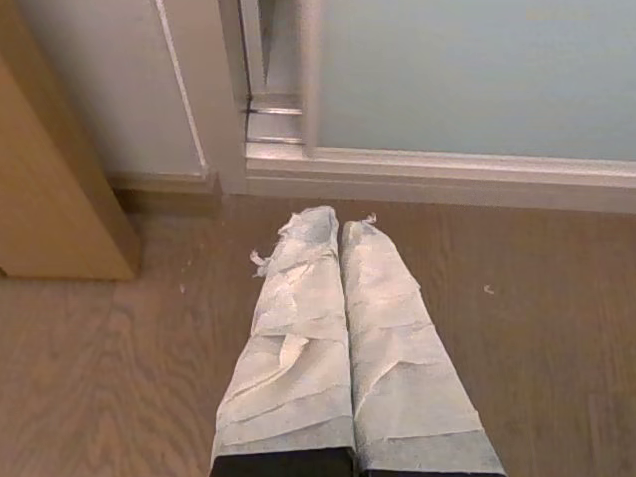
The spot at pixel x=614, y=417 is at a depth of 72.5 centimetres.
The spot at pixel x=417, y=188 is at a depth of 81.3 centimetres.
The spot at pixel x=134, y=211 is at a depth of 81.2 centimetres.
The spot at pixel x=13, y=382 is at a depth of 71.6 centimetres.
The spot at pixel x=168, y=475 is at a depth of 68.0 centimetres.
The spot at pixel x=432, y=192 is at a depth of 81.6 centimetres.
